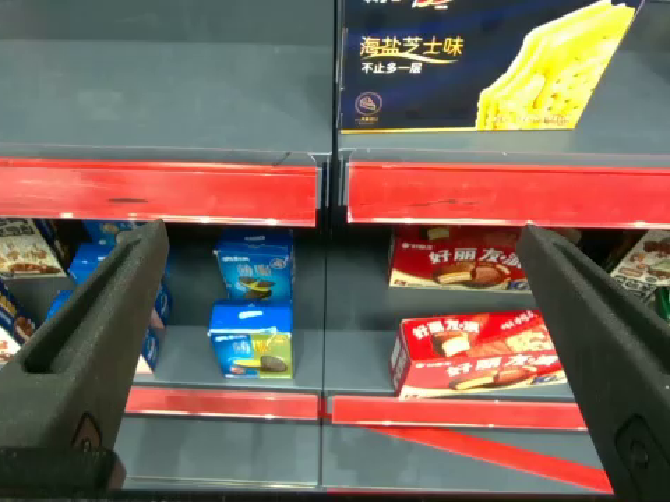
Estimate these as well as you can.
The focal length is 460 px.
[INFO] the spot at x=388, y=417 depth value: 25 inches
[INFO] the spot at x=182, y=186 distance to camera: 12 inches
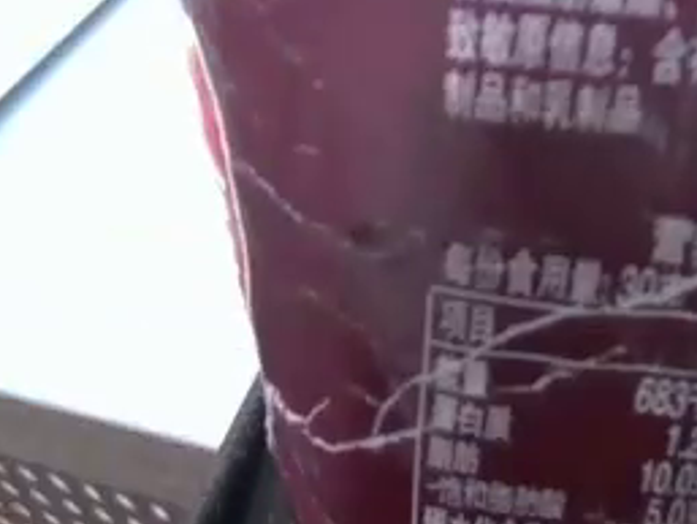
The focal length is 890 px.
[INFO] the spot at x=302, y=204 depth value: 2 inches
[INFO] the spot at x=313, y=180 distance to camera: 2 inches
